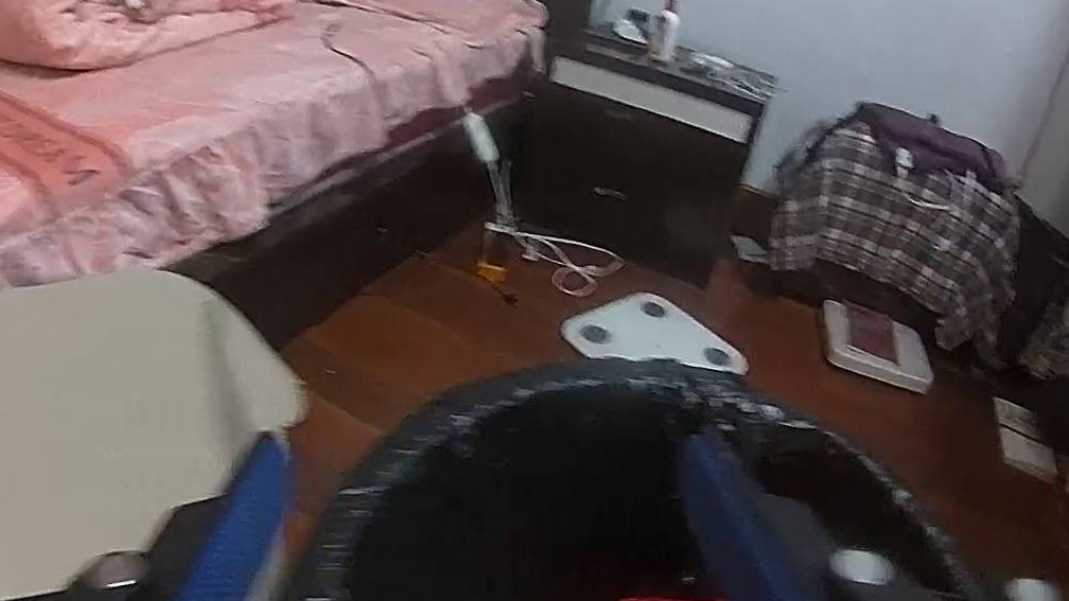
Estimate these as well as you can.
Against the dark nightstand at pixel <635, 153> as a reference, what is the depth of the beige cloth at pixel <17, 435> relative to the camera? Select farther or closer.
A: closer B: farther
A
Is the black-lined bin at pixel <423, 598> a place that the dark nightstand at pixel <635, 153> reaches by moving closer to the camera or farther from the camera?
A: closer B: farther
A
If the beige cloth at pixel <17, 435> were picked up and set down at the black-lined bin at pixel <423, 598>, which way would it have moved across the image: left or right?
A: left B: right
B
